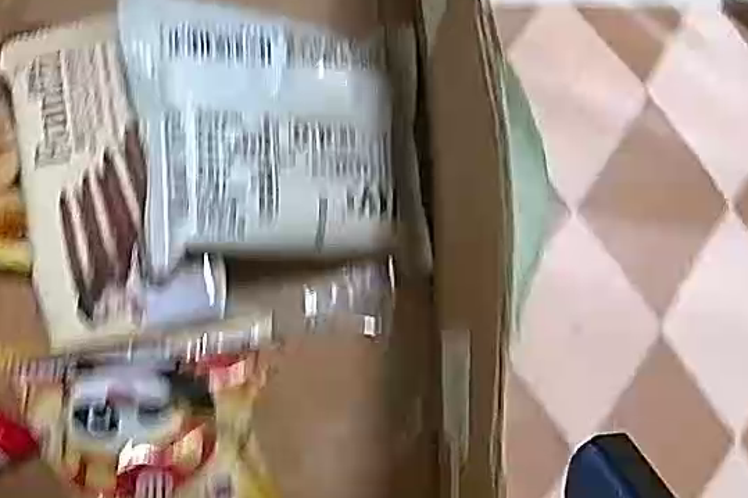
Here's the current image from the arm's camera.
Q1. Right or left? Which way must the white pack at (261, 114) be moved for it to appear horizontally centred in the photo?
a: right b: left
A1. a

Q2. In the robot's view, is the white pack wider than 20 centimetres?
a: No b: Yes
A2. a

